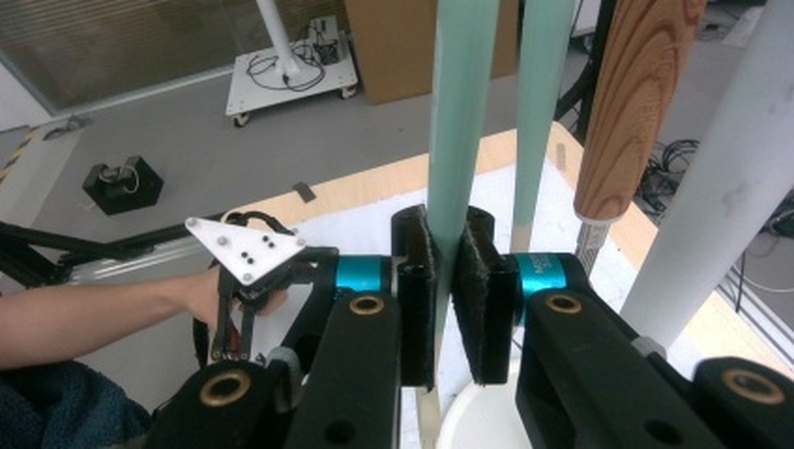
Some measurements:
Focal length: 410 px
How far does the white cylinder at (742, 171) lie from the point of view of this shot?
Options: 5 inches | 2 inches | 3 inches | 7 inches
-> 3 inches
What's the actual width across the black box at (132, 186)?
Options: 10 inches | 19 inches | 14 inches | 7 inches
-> 7 inches
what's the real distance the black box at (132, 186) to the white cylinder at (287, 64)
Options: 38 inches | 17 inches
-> 38 inches
